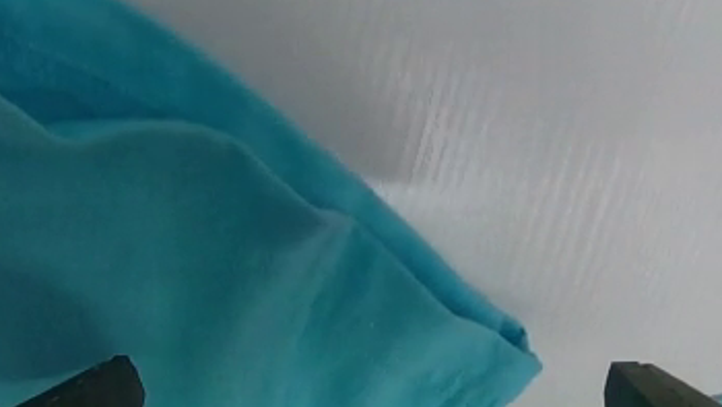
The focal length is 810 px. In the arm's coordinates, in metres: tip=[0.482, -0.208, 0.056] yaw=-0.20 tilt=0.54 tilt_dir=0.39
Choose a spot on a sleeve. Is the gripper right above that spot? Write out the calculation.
Sleeve: at (223, 374)
Going straight down, the gripper lands at: (321, 303)
Error right in the image ≈ -0.022 m
Error up in the image ≈ -0.012 m
Image right, in the arm's axes = (cos(yaw), sin(yaw)) = (cos(-0.20), sin(-0.20)) = (0.980, -0.199)
Image up, in the arm's axes = (-sin(yaw), cos(yaw)) = (0.199, 0.980)
Move = error right * image right + error up * image up = -0.022 * (0.980, -0.199) + (-0.012) * (0.199, 0.980) = (-0.024, -0.007) m
New position = tip + move = (0.482, -0.208) + (-0.024, -0.007) = (0.458, -0.215) m
Length of the move = sqrt((-0.024)^2 + (-0.007)^2) = 0.025 m
Lined up (within 0.02 m)? 0.025 >= 0.02, so no
